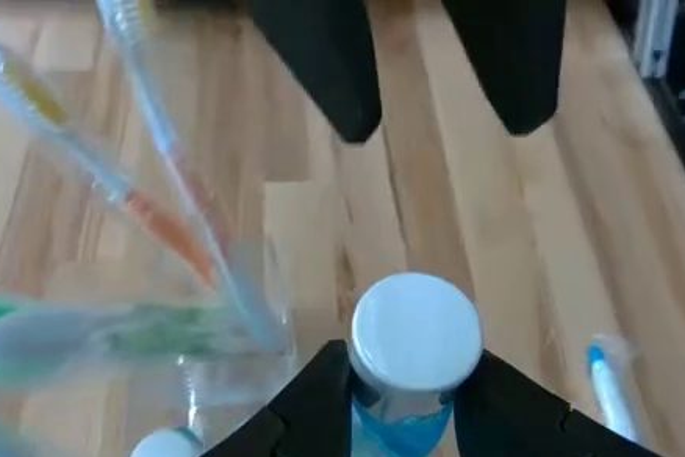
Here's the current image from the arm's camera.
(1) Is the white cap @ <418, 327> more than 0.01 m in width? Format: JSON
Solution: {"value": true}
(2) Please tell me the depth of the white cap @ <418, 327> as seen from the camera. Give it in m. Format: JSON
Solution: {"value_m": 0.089}
